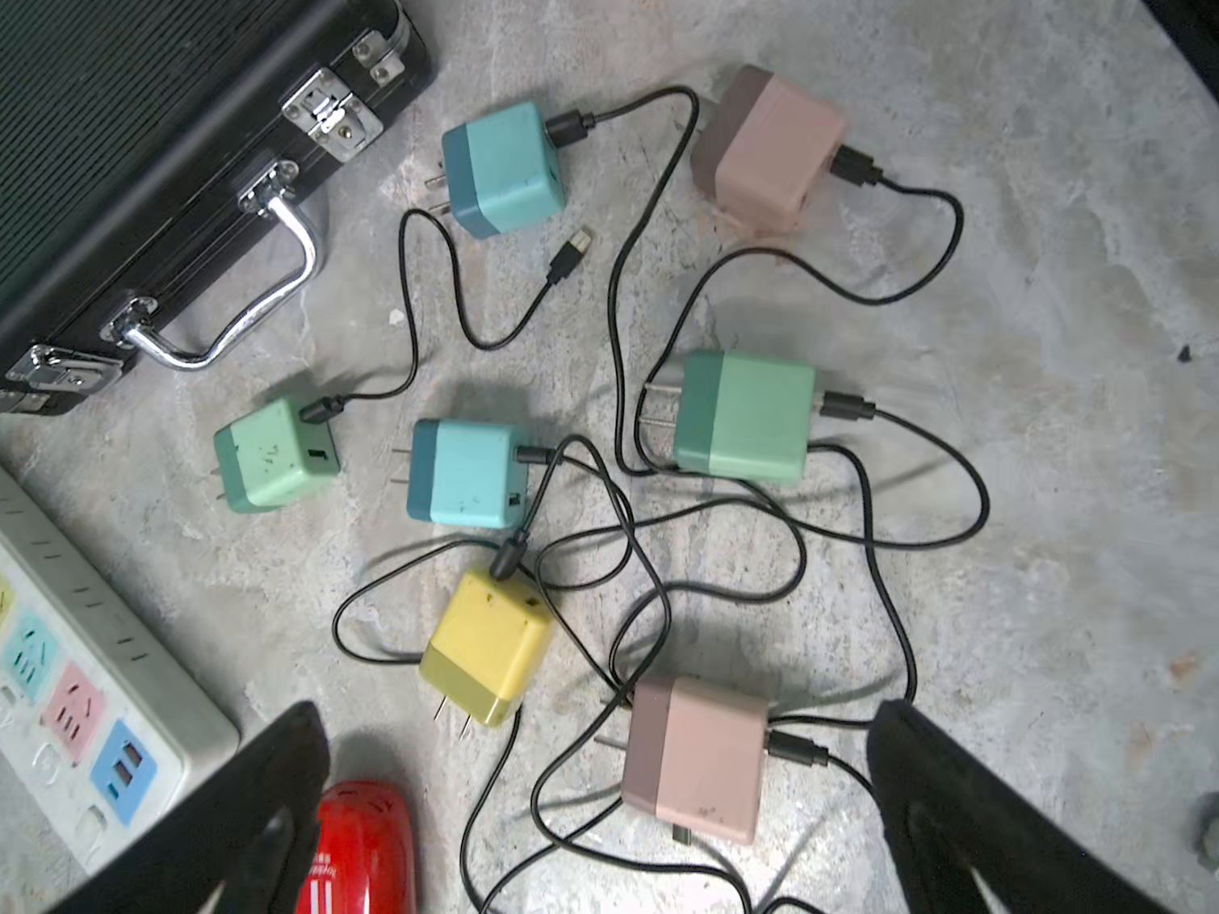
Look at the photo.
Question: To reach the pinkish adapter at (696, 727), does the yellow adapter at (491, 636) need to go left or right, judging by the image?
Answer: right

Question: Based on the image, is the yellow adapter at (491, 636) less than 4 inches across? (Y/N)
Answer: Y

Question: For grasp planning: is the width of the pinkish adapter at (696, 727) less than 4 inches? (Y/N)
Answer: Y

